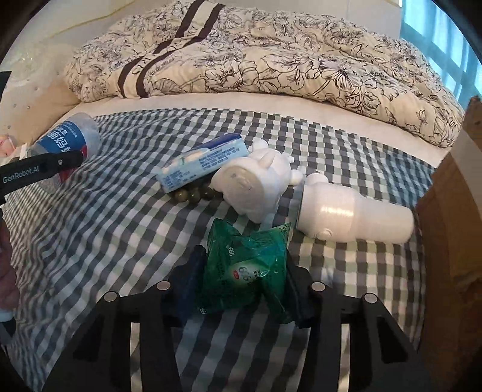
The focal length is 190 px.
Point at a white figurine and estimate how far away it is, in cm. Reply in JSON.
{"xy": [256, 187], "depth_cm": 12.1}
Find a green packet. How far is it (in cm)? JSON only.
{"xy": [246, 268], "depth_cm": 8.9}
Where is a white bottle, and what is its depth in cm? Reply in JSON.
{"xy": [355, 214], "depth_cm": 10.9}
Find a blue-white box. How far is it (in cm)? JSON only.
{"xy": [205, 163], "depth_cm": 13.7}
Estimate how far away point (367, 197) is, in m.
0.151
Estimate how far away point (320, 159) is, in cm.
18.4
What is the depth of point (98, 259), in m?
0.122
